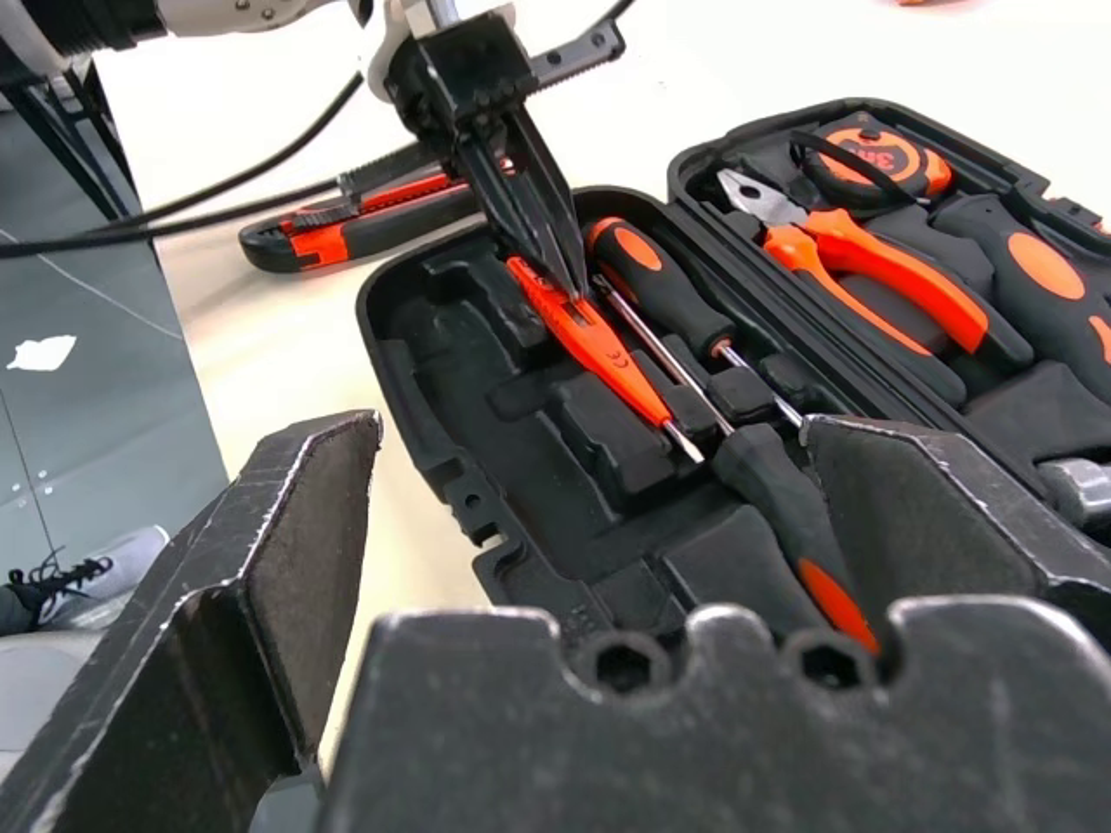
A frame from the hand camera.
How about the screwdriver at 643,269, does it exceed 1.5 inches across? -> no
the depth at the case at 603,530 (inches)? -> 8.7 inches or so.
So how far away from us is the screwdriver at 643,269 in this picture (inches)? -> It's roughly 10.8 inches from the lens.
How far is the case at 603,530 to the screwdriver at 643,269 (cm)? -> About 11.0 centimetres, straight-line.
